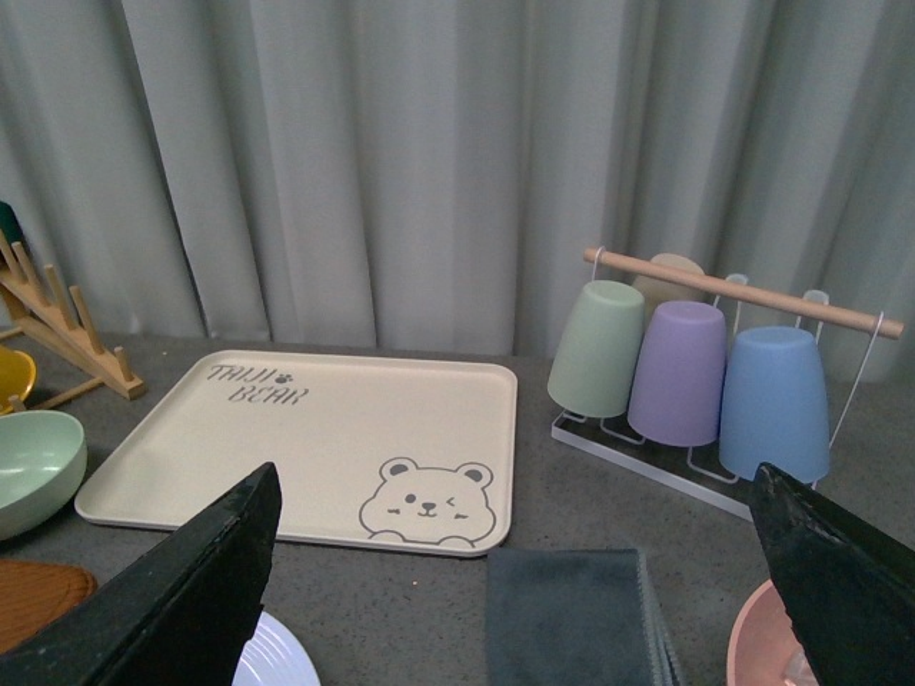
**Question:** In the direction the gripper is pointing, how far off is the plate at [275, 662] (centimeters)? Leave out the unit.
**Answer:** 12.4

**Question:** how much to move the arm left or right and up or down so it lines up with the plate at [275, 662]
Answer in centimeters. Leave out the unit. Use signs: + is right and up.
**Answer:** -11.9, -26.4

